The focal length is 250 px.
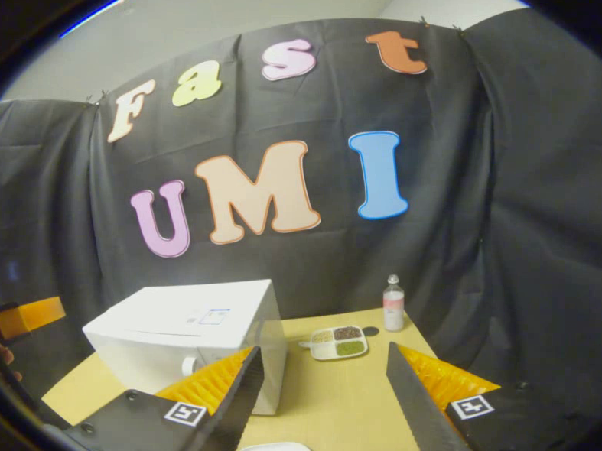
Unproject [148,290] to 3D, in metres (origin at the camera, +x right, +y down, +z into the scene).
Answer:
(-0.480, 0.214, 0.629)

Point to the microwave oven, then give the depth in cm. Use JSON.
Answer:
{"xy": [190, 333], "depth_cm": 35.8}

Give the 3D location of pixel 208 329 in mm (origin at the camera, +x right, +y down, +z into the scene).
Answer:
(-166, 201, 369)

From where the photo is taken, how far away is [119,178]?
811 millimetres

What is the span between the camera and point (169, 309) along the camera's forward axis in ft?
1.553

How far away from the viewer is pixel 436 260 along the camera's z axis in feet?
2.440

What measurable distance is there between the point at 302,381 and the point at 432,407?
536 mm

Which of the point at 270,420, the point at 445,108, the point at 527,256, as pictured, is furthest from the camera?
the point at 445,108

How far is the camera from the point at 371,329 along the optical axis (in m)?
0.654

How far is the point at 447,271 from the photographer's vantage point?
0.752 m

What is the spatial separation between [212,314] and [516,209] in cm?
90.8

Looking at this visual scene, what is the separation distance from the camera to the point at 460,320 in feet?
2.445

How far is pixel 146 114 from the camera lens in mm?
769

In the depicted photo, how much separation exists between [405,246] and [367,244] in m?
0.129

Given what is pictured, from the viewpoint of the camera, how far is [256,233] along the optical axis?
77.4 centimetres

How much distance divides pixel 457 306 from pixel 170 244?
3.708 ft

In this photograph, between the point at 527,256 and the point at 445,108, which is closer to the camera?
the point at 527,256

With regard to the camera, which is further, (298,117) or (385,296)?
(298,117)
